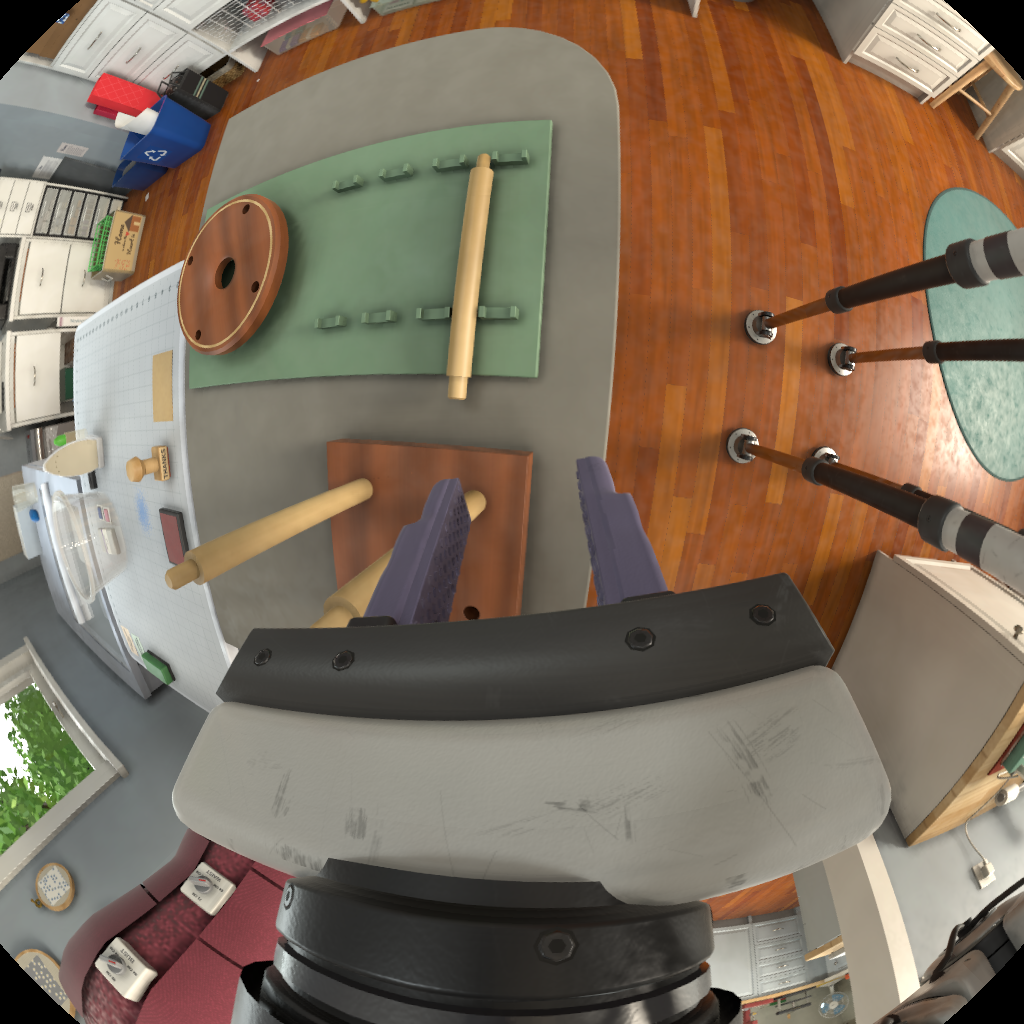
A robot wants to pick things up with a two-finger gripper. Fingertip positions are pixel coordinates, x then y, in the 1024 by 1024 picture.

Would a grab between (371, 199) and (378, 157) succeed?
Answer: No

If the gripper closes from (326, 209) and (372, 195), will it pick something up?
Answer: No

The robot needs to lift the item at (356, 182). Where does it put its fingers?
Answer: [[329, 195], [372, 178]]

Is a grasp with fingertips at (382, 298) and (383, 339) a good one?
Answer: Yes

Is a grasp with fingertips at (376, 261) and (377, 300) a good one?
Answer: No

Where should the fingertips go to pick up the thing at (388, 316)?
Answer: [[381, 335], [382, 302]]

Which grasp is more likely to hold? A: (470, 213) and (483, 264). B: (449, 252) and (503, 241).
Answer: B

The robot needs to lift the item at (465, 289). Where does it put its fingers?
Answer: [[448, 275], [499, 262]]

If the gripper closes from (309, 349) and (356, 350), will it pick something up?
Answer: No

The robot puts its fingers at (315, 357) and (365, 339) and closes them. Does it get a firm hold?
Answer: No

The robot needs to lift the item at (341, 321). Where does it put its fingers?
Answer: [[311, 323], [357, 324]]

